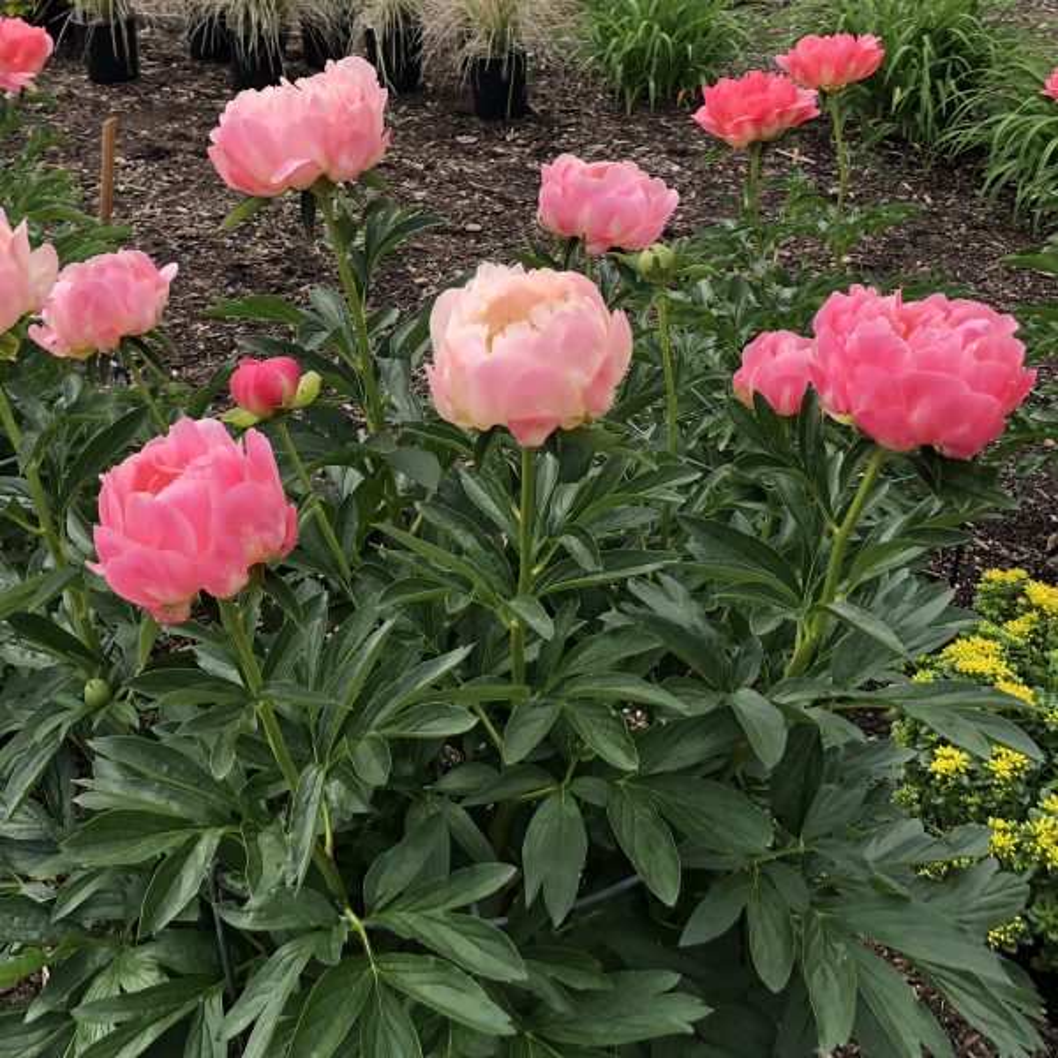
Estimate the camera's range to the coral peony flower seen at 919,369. 4.2ft.
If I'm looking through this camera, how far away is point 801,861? 4.6ft.
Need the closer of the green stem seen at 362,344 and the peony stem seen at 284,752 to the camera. The peony stem.
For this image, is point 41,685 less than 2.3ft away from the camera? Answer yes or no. No.
